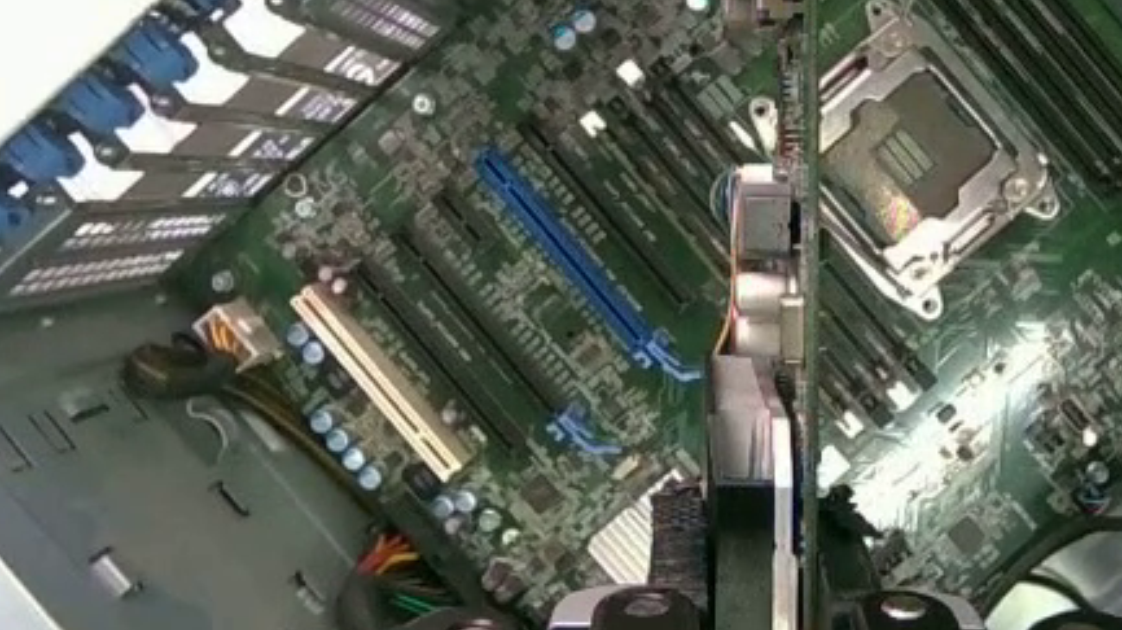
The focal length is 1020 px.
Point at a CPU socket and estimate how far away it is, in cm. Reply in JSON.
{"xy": [931, 169], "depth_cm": 36.9}
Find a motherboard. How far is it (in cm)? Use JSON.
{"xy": [483, 281], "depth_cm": 37.6}
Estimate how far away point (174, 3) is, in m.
0.261
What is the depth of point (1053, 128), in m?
0.368
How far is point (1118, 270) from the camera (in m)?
0.371
